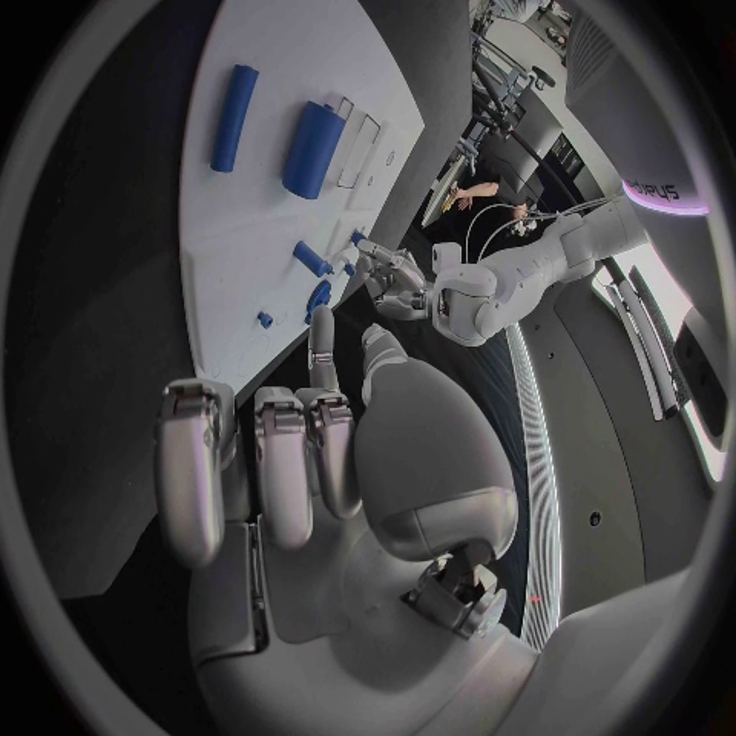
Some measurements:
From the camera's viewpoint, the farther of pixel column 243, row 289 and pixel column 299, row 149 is pixel column 243, row 289.
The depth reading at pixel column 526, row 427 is 175.2 centimetres.
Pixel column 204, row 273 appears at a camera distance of 11.2 centimetres.
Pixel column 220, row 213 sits 10.9 centimetres from the camera.
